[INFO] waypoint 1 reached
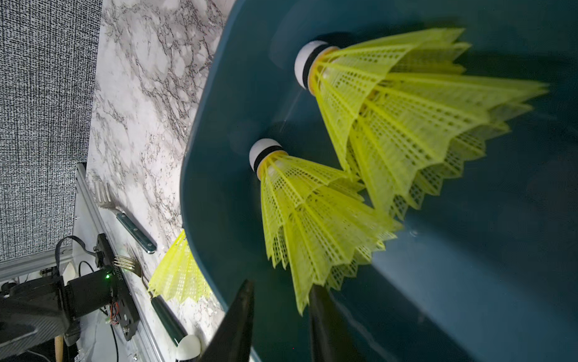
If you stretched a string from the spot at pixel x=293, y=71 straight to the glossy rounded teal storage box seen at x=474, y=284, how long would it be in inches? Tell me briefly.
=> 6 in
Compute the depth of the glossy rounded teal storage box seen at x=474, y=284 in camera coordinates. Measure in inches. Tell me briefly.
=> Close to 4 in.
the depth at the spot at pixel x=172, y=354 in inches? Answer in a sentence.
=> That's 12 in.
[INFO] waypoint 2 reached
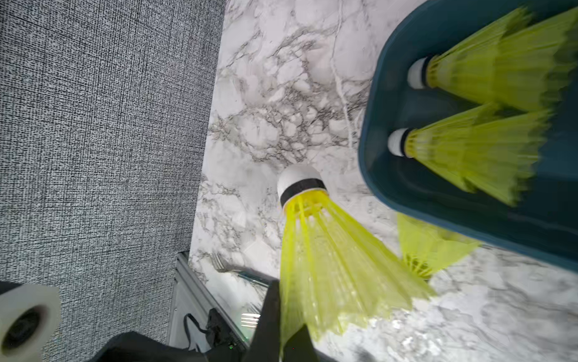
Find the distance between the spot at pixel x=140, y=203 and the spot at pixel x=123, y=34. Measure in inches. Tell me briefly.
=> Looks like 14 in.
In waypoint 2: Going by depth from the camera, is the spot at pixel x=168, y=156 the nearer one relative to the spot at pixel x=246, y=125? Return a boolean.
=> false
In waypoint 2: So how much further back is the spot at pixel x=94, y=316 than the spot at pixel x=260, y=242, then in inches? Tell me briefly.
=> Approximately 5 in.
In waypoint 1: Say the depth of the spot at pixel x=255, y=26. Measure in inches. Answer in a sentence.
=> I'd estimate 4 in.
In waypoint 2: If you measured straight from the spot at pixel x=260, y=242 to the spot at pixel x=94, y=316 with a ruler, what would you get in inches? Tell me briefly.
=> Around 19 in, point to point.
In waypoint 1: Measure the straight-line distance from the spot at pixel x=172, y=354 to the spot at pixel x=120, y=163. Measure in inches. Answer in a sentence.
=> My estimate is 12 in.
